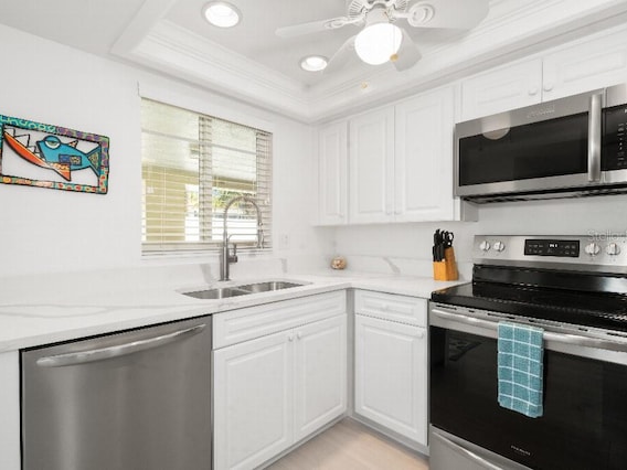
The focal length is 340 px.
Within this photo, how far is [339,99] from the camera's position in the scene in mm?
2501

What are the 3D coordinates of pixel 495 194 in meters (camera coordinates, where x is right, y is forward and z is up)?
(1.00, 1.90, 0.22)

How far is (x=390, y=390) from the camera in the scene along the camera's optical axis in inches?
77.5

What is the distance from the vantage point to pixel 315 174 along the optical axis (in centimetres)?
290

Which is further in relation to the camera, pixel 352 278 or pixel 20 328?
pixel 352 278

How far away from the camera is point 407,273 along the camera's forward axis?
8.35 ft

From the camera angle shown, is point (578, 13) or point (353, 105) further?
point (353, 105)

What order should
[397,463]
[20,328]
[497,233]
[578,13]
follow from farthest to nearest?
[497,233]
[397,463]
[578,13]
[20,328]

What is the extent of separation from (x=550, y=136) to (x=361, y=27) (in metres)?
1.11

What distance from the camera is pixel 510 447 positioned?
1470mm

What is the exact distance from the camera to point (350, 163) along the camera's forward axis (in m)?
2.63

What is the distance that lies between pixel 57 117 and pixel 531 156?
7.73 feet

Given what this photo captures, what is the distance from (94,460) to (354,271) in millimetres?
2079

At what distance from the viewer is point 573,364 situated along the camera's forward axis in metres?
1.33

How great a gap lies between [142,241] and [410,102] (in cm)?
191

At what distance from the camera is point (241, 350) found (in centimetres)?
159

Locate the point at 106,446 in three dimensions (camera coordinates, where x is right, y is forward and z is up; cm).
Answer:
(-74, 117, -75)

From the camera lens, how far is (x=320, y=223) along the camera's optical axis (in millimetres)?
2833

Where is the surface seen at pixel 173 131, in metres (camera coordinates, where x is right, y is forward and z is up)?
(-0.87, 2.07, 0.64)

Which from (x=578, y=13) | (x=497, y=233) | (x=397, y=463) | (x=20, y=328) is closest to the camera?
(x=20, y=328)

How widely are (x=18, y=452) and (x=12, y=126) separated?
1321 millimetres

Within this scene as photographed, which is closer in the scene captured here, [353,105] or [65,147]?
[65,147]

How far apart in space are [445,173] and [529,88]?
58cm
